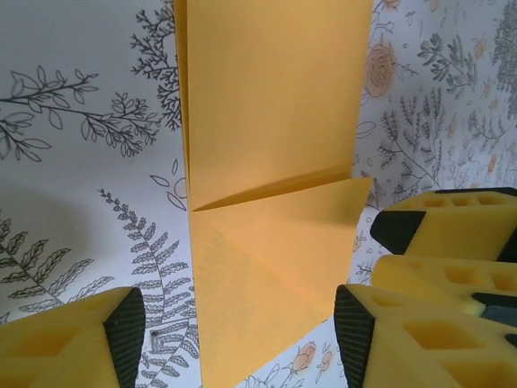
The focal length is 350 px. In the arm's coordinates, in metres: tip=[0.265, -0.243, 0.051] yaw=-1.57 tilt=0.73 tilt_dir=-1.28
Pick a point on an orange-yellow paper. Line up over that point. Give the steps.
Orange-yellow paper: at (271, 28)
Spot straight below the gripper: (167, 251)
Gap right in the picture ≈ 0.047 m
Gap up in the picture ≈ 0.075 m
Picture right, in the arm's axes = (cos(yaw), sin(yaw)) = (cos(-1.57), sin(-1.57)) = (0.001, -1.000)
Picture up, in the arm's axes = (-sin(yaw), cos(yaw)) = (1.000, 0.001)
Move = gap right * picture right + gap up * picture up = 0.047 * (0.001, -1.000) + 0.075 * (1.000, 0.001) = (0.075, -0.047) m
New position = tip + move = (0.265, -0.243) + (0.075, -0.047) = (0.340, -0.290) m
Length of the move = sqrt(0.075^2 + (-0.047)^2) = 0.089 m
Lined up to begin with (within 0.02 m)? 0.089 >= 0.02, so no
